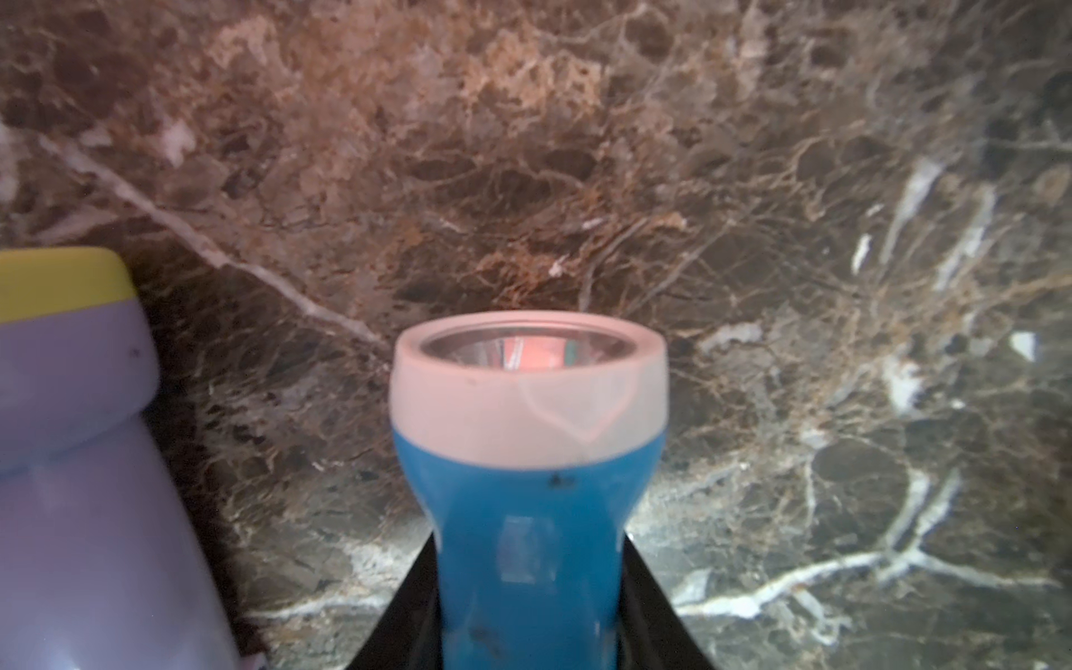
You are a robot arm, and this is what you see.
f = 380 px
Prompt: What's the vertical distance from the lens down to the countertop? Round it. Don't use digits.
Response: nine centimetres

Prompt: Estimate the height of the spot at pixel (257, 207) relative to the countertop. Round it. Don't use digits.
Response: zero centimetres

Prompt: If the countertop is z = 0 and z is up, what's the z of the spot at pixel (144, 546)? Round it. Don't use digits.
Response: two centimetres

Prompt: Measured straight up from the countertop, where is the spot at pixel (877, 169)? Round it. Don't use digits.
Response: zero centimetres

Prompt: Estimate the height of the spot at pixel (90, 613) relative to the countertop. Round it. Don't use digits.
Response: three centimetres

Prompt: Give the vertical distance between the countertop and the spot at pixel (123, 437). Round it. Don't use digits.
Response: two centimetres

